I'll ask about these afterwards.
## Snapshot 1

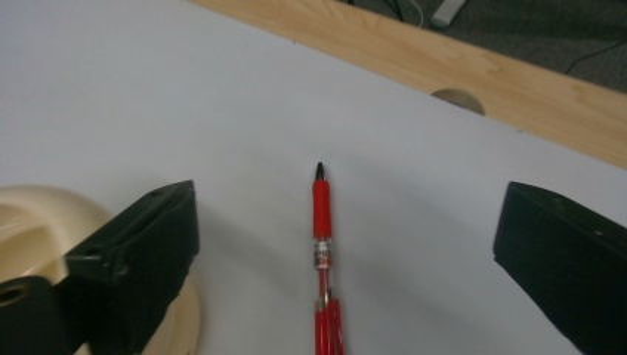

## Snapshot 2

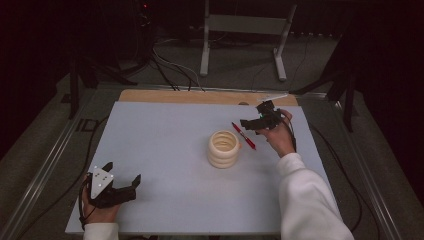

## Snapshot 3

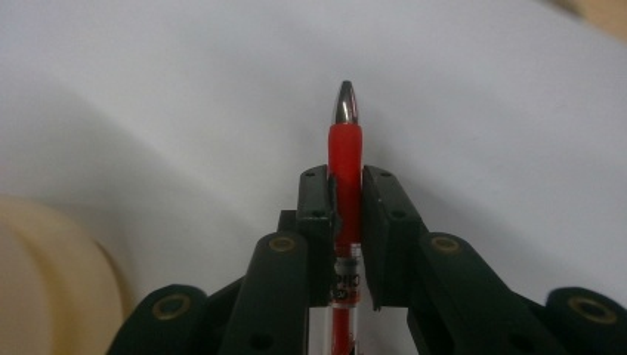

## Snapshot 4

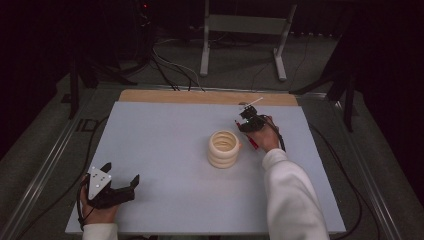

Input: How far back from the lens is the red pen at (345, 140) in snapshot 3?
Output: About 0.098m.
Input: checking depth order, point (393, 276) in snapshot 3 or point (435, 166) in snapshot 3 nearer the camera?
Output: Point (393, 276) in snapshot 3 is closer to the camera.
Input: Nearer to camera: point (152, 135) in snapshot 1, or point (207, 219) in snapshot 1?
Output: Point (207, 219) in snapshot 1 sits closer.
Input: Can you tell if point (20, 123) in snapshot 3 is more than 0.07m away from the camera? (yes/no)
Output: Yes.
